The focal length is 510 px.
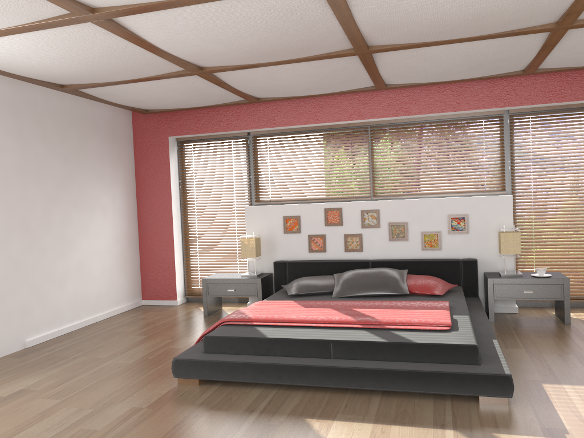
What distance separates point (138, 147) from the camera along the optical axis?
251 inches

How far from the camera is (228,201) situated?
6.28m

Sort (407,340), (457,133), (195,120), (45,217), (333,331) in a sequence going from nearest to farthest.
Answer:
1. (407,340)
2. (333,331)
3. (45,217)
4. (457,133)
5. (195,120)

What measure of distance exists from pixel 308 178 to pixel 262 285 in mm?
1432

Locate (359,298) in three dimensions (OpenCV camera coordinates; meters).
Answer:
(0.62, 0.74, 4.68)

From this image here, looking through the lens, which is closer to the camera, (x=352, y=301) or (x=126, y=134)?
(x=352, y=301)

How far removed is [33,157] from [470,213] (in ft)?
14.3

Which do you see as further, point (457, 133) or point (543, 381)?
point (457, 133)

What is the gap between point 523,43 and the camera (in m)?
3.87

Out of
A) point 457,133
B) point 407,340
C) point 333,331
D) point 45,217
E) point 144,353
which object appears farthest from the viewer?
point 457,133

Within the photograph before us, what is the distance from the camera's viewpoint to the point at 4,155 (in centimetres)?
447

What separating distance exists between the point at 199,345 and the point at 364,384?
4.35ft

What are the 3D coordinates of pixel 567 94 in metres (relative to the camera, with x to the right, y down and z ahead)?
(2.73, -1.24, 5.03)

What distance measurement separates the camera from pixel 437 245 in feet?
17.5

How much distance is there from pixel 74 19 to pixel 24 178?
224 cm

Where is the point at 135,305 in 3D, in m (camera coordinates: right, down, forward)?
(-1.95, 1.08, 6.29)

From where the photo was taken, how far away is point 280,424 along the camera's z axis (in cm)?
281

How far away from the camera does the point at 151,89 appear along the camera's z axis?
474 cm

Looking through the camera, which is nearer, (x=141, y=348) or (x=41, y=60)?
(x=41, y=60)

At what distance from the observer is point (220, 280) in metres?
5.56

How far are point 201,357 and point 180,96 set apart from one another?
2.70m

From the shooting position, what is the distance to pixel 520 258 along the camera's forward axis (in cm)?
537

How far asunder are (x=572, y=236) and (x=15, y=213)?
545cm
